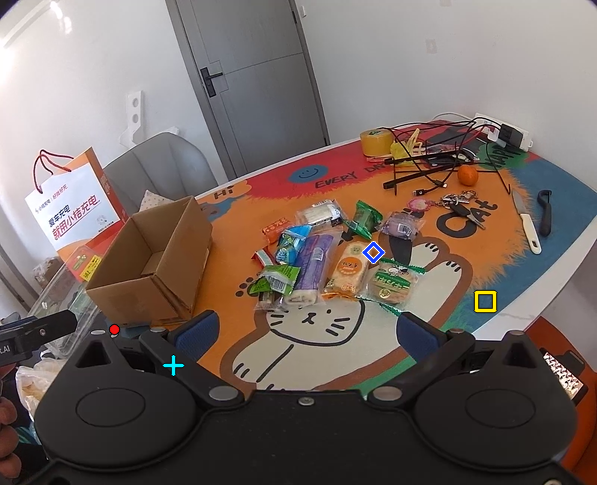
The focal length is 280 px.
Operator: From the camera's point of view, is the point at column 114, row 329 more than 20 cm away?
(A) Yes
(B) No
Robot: (A) Yes
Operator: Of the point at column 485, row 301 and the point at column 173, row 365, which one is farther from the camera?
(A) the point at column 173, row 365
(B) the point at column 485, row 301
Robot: (B) the point at column 485, row 301
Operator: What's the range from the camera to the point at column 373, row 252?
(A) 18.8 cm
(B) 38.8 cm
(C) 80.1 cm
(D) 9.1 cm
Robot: (B) 38.8 cm
